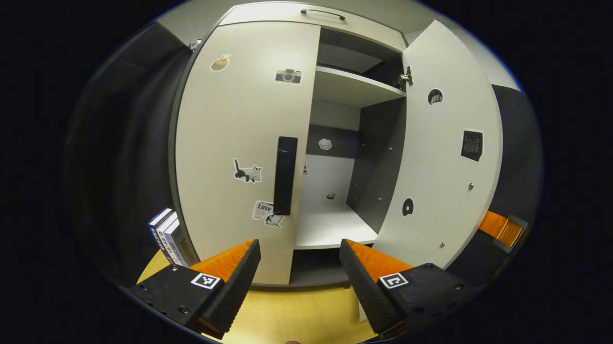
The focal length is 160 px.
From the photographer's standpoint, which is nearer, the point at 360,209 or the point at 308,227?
the point at 308,227

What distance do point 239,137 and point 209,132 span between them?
0.194 feet

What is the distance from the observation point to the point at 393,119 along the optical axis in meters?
0.379

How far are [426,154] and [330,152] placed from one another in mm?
391

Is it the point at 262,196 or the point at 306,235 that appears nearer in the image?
the point at 262,196

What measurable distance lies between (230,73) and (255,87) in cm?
6.6

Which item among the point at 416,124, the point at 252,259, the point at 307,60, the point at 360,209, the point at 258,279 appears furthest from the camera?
the point at 360,209

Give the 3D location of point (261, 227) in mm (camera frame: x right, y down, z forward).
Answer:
(-95, 133, 313)

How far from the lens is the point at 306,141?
279mm

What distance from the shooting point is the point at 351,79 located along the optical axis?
313mm

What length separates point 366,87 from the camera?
339 mm

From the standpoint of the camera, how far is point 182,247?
419 mm

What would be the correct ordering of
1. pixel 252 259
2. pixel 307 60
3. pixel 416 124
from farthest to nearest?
1. pixel 416 124
2. pixel 307 60
3. pixel 252 259

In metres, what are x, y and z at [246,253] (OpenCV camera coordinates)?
(-0.047, 0.075, 0.109)

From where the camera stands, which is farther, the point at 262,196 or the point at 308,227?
the point at 308,227

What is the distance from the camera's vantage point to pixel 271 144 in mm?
271

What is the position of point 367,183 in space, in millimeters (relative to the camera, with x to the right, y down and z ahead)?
(208, 46, 524)

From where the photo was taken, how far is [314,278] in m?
0.437

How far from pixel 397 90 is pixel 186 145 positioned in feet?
1.631

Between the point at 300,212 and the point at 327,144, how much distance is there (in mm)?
305

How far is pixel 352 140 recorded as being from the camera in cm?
61.3

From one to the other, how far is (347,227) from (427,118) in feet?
1.346

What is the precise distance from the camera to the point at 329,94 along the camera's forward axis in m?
0.458
